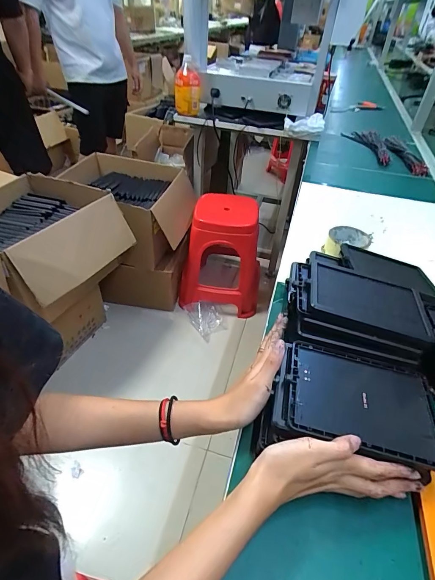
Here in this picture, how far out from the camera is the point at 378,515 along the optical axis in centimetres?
34.2

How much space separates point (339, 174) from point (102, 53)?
4.461ft

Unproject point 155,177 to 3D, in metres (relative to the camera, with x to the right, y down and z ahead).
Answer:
(-0.289, -0.525, 1.554)

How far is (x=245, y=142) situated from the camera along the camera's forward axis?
229.9cm

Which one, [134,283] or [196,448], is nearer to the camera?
[196,448]

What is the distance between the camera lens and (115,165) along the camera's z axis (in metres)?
1.615

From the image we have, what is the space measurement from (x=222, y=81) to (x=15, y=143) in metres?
0.993

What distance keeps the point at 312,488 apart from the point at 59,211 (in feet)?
3.949

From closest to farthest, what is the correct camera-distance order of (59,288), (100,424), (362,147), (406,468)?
(406,468) < (100,424) < (59,288) < (362,147)

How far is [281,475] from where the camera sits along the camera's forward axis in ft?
1.000

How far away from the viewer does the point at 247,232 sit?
1.374 meters

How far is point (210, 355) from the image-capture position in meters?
1.482

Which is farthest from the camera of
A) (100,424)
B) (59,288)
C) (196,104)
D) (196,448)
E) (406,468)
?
(196,104)

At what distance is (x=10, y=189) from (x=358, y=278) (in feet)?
4.209

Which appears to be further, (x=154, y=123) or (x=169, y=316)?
(x=154, y=123)

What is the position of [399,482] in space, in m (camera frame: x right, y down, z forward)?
(0.182, 0.192, 0.332)

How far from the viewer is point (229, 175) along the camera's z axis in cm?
242.2

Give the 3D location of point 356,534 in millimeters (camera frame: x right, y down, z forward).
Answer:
(139, 244, 333)

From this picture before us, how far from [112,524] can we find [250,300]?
98.9 cm

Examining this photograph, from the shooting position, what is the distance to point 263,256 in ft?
5.912

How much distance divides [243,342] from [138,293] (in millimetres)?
528

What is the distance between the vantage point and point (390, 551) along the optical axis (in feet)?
1.059

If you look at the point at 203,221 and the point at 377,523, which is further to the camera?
the point at 203,221
